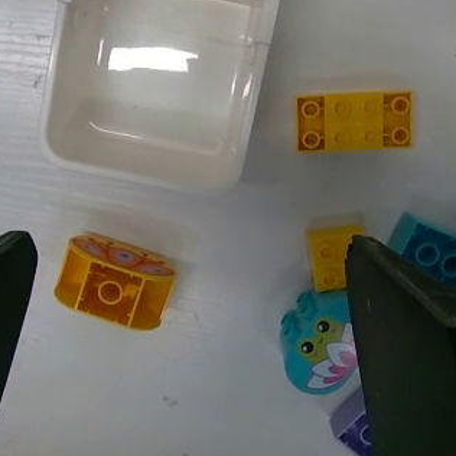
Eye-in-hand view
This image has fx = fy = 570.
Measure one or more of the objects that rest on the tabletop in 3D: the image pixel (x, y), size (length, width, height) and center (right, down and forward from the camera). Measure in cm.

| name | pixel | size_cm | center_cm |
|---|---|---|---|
| yellow toy block | [378, 120] | [6.1, 3.1, 2.1] | [6.8, -5.8, 31.0] |
| yellow toy block | [104, 277] | [6.0, 3.6, 4.1] | [-6.1, 2.7, 32.0] |

